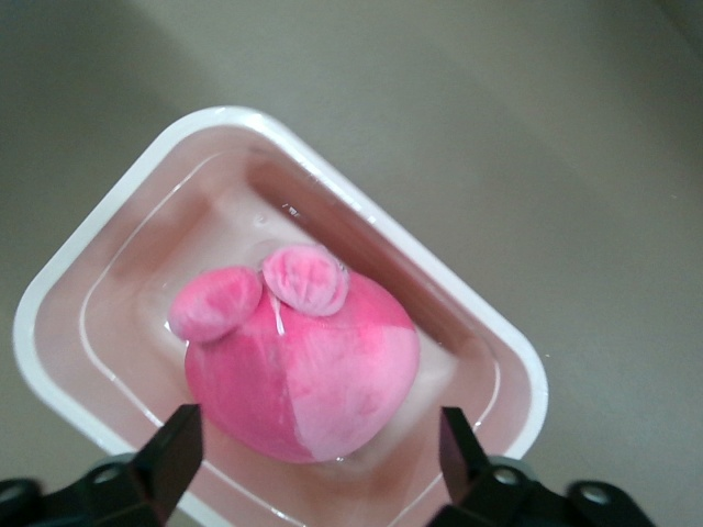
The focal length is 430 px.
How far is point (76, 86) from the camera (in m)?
0.399
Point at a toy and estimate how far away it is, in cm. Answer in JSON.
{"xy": [303, 351], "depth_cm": 30.8}
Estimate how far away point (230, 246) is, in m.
0.414
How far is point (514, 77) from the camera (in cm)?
43.5
